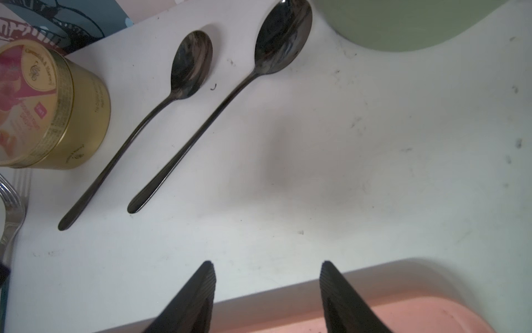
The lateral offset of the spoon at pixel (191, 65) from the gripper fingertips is 6.5 cm to the left.
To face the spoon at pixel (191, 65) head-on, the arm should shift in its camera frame up.
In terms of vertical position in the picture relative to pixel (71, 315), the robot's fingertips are further up.
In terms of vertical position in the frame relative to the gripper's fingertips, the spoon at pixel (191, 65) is further up.
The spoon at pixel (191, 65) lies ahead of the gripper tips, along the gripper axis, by 11.3 cm.
